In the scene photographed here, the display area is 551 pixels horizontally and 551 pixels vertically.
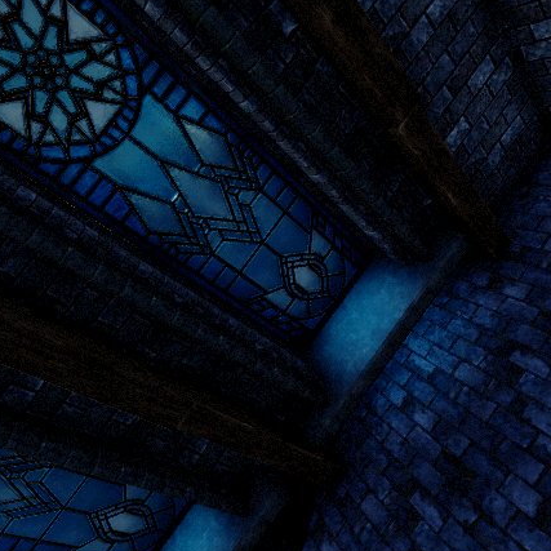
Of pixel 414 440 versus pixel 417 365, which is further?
pixel 417 365

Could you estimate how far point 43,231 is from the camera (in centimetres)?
272

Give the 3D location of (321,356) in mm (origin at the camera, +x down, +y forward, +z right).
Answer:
(851, 4214, 499)

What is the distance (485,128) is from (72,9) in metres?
3.62

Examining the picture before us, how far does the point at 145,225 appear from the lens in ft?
11.5

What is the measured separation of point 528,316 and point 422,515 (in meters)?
1.95

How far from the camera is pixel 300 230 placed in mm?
4027

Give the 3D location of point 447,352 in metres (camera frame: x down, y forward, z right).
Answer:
(0.77, 3.88, 1.71)

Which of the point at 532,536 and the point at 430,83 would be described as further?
the point at 430,83

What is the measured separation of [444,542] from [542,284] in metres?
2.36

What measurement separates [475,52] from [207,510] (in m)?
5.19

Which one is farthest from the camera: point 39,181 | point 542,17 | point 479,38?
point 479,38

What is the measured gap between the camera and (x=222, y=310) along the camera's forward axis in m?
3.82

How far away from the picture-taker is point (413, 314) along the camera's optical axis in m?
3.82

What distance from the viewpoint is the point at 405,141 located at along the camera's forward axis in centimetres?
329

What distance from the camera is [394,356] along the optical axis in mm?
4364

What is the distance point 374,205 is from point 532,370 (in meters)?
1.91

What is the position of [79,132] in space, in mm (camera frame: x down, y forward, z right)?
(-1009, 3202, -1371)

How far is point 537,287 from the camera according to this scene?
354 cm

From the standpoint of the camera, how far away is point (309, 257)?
414 cm

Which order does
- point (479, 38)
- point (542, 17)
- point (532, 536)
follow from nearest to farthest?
point (532, 536)
point (542, 17)
point (479, 38)

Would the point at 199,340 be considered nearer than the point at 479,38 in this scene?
Yes

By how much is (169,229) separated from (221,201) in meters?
0.49
